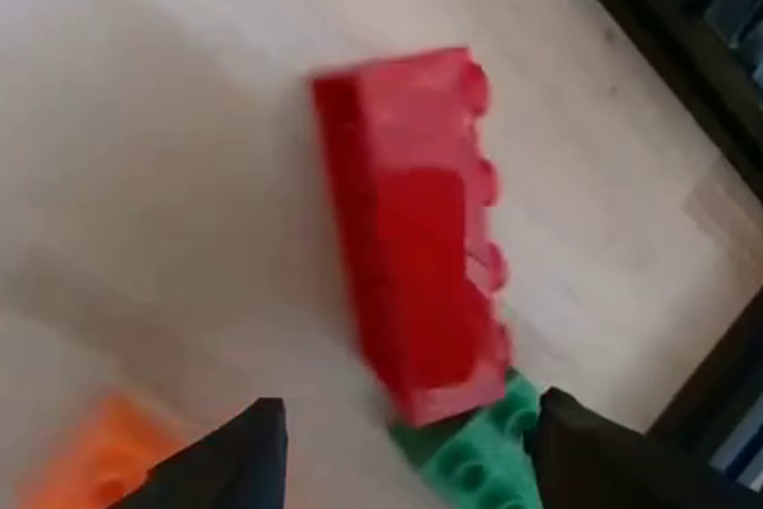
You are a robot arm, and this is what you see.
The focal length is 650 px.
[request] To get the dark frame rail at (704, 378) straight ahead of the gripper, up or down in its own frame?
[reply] Move down.
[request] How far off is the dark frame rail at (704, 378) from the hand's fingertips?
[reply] That's about 10.7 cm.
